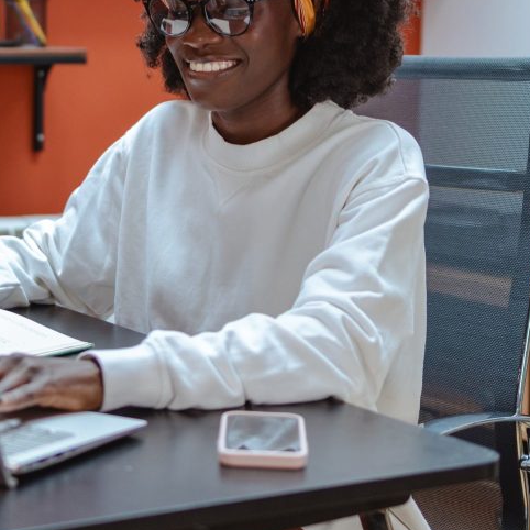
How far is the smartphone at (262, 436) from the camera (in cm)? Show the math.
Opposite edges: (217, 438), (307, 441)
Physical size across the line of sight ~ 7.3 cm
Size in pixels = sqrt((307 - 217)**2 + (441 - 438)**2) = 90 px
Focal length ~ 1460 px
Distance from the camera = focal length * physical size / size in pixels = 1460 * 7.3 / 90 = 118.4 cm
